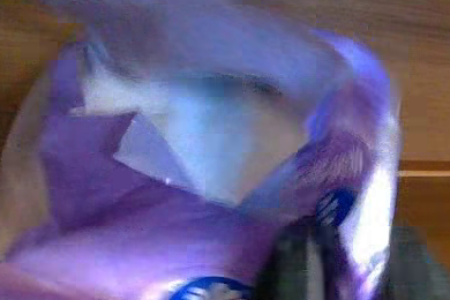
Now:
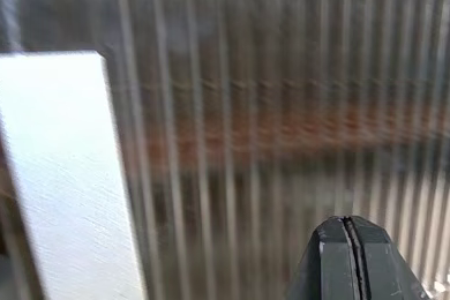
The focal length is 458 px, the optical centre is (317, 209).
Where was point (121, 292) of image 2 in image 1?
out of view
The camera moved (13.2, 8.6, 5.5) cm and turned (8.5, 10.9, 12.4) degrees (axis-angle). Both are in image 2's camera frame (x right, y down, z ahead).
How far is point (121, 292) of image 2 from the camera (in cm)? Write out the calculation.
Same point in image 1: out of view, so can't triangulate
Depth ~ 11.1 cm
